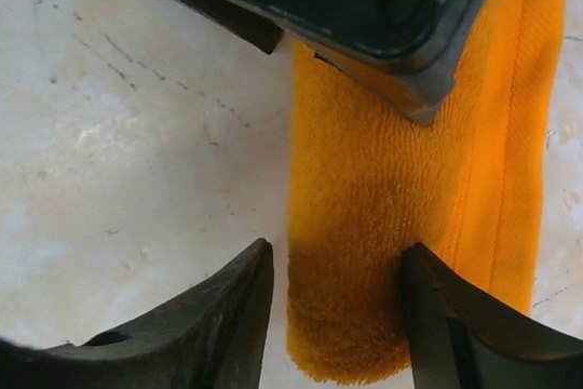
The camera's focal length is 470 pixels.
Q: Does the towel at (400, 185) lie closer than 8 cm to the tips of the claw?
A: Yep.
